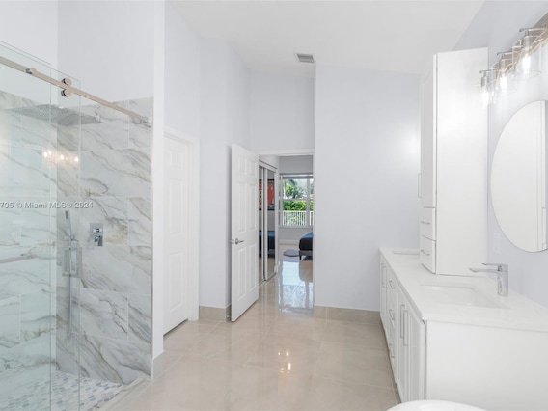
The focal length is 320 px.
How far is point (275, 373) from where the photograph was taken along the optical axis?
257cm

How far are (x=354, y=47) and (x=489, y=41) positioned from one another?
137 centimetres

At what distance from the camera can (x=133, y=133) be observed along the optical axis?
2.53 m

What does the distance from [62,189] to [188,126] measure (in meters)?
1.51

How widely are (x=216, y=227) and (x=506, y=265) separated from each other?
9.24ft

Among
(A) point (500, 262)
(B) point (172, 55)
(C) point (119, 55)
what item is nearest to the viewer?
(A) point (500, 262)

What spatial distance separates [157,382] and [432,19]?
359 cm

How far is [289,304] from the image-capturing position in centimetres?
429

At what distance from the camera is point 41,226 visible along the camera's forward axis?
1.80 m

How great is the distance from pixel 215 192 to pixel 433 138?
2393mm

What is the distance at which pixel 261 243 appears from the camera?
17.5 feet

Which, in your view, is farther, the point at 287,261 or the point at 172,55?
the point at 287,261

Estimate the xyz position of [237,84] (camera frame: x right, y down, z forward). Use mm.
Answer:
(-467, -1565, 4092)

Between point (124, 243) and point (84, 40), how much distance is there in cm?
174

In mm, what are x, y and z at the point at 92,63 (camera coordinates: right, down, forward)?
(-1505, -1178, 2636)

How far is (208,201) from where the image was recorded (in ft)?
12.4

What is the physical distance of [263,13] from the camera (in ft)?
9.65

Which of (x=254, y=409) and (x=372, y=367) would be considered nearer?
(x=254, y=409)

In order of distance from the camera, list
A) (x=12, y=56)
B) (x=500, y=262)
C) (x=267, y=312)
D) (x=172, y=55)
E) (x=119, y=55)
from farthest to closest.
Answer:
(x=267, y=312) > (x=172, y=55) > (x=119, y=55) > (x=500, y=262) > (x=12, y=56)

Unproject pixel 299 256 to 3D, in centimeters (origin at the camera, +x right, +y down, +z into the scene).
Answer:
(60, 119, 744)

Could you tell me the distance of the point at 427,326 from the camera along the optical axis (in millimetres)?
1467

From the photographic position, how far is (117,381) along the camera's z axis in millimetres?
2535

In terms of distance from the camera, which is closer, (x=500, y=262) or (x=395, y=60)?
(x=500, y=262)
